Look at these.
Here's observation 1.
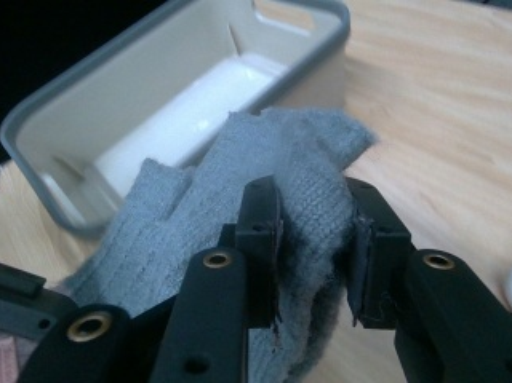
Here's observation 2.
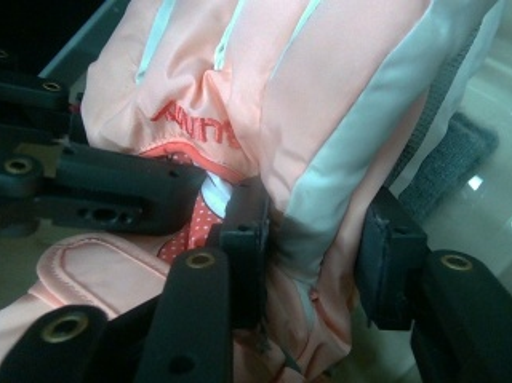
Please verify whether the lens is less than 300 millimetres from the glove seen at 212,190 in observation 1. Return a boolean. true
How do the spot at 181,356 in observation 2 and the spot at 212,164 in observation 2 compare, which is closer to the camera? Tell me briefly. The spot at 181,356 in observation 2 is closer.
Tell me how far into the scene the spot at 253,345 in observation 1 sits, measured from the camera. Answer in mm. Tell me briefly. It's roughly 93 millimetres from the lens.
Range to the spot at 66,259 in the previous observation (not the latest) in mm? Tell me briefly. It's 315 millimetres away.
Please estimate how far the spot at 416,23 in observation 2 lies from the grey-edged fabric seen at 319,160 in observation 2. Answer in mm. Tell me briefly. Straight line: 30 millimetres.
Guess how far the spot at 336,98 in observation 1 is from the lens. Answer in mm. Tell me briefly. 311 millimetres or so.
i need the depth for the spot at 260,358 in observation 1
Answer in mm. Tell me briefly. The spot at 260,358 in observation 1 sits about 93 millimetres away.
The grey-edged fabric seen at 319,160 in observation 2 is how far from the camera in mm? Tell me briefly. That's 71 millimetres.
